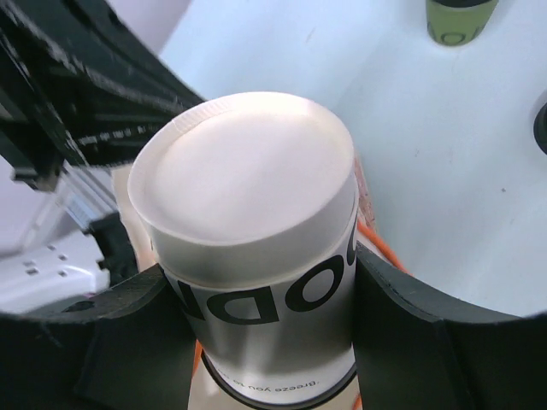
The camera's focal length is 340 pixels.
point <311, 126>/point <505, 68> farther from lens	point <505, 68>
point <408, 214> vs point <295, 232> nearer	point <295, 232>
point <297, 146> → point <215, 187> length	0.026 meters
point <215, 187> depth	0.090 meters
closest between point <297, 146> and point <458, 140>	point <297, 146>
